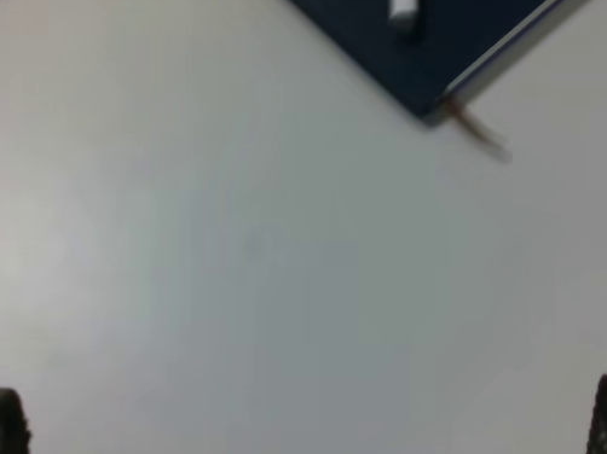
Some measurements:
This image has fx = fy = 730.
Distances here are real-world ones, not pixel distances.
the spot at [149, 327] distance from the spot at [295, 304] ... 0.08 m
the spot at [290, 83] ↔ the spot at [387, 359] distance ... 0.18 m
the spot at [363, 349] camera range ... 0.39 m
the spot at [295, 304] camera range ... 0.40 m
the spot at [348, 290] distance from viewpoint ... 0.40 m
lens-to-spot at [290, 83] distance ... 0.45 m
